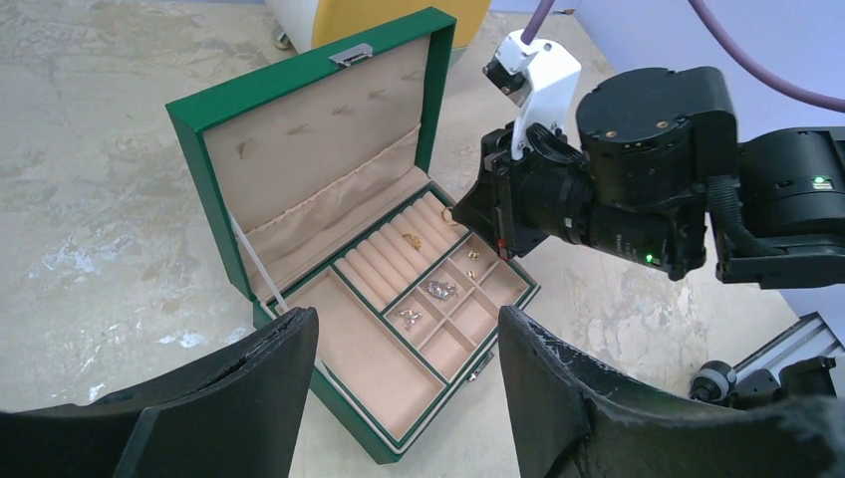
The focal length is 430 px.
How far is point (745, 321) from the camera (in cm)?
62.6
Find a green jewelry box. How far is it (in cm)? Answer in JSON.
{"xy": [306, 136], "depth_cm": 31.1}
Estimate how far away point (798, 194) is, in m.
0.212
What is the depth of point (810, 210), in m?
0.206
